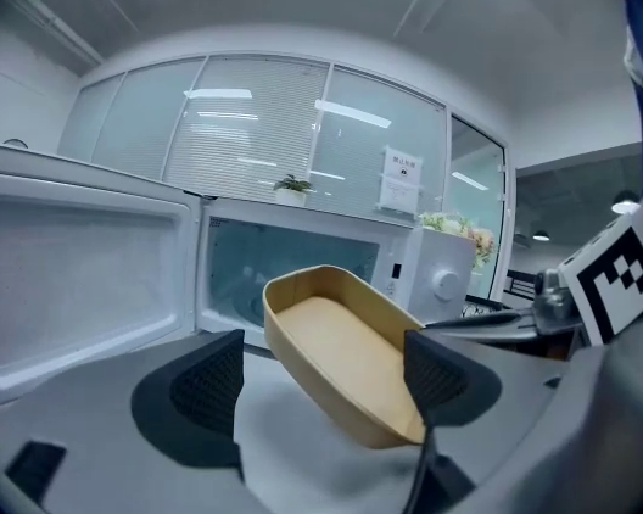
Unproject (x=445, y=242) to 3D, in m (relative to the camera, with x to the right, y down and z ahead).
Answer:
(0.170, -0.018, 0.225)

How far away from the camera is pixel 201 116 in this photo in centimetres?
102.3

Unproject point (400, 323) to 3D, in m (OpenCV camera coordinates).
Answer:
(0.077, 0.066, 0.169)

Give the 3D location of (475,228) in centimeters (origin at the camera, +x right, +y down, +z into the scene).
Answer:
(40.5, -7.0, 39.6)

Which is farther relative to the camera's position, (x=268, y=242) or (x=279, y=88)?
(x=279, y=88)

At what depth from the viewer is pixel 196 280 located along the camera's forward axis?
10.92 inches

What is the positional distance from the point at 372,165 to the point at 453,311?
1242 millimetres

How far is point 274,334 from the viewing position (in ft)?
0.401

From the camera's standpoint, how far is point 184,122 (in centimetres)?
101.1

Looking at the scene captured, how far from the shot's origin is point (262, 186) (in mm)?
1154

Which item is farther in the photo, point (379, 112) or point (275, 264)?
point (379, 112)

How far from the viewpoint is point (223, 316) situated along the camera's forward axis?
0.309 meters

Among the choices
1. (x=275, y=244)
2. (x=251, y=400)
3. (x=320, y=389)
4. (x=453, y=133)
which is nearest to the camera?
(x=320, y=389)

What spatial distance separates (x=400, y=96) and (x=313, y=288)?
5.927 feet

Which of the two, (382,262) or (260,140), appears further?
(260,140)

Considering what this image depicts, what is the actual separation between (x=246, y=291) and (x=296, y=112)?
1363mm

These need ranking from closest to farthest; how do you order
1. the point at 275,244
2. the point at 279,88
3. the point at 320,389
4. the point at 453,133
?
1. the point at 320,389
2. the point at 275,244
3. the point at 279,88
4. the point at 453,133

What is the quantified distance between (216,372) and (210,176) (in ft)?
4.646

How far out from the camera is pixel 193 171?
108.0 cm

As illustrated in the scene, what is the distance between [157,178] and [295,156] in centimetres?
107.5

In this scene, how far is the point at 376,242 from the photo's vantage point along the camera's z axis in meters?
0.263

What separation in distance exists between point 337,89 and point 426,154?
88.2 centimetres

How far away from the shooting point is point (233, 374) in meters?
0.071
